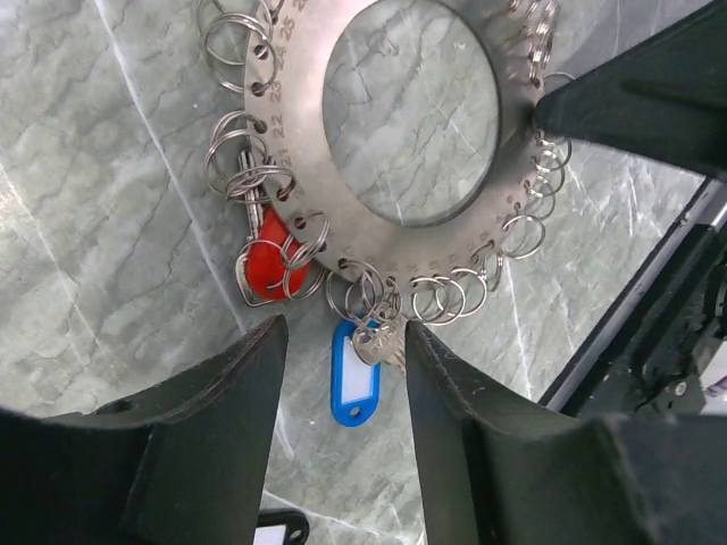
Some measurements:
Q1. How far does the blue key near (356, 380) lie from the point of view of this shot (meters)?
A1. Around 0.185 m.

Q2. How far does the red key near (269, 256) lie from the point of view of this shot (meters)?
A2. Around 0.153 m.

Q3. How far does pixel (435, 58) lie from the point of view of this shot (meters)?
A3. Around 0.176 m.

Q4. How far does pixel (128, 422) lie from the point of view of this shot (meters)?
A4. Around 0.062 m.

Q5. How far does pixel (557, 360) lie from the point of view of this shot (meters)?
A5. Around 0.250 m.

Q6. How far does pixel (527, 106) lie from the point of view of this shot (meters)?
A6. Around 0.203 m.

